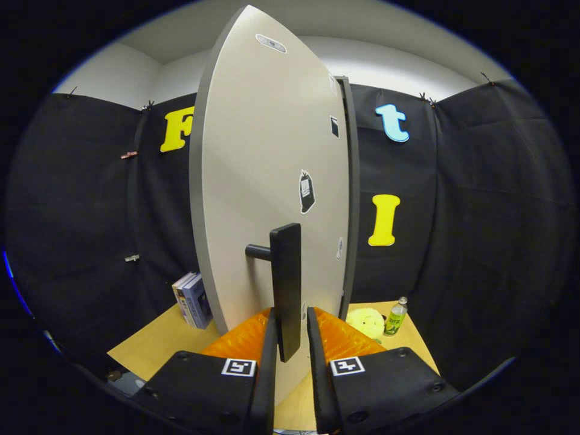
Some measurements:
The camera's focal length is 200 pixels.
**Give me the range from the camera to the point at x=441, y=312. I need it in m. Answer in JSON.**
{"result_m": 0.699}

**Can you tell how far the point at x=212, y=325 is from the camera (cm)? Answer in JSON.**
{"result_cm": 64.6}

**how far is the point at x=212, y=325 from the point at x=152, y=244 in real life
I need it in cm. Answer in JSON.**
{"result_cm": 61.7}

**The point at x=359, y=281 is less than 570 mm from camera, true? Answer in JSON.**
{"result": false}

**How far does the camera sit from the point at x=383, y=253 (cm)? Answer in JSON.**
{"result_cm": 97.3}

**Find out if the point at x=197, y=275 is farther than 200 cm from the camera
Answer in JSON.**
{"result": false}

